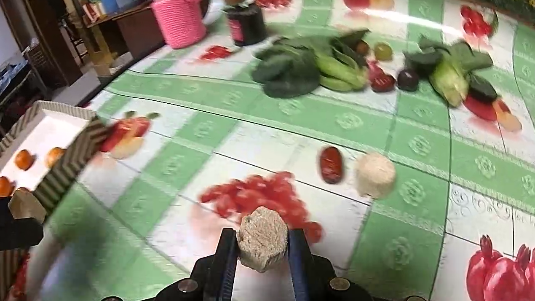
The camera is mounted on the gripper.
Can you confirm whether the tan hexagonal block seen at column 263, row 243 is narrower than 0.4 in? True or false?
False.

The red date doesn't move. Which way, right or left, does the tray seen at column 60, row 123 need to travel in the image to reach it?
Right.

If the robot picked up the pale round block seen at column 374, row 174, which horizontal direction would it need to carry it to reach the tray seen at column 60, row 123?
Left.

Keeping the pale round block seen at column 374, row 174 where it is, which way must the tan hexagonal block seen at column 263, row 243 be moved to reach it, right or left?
Right.

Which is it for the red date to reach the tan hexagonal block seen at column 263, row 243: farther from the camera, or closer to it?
Closer.

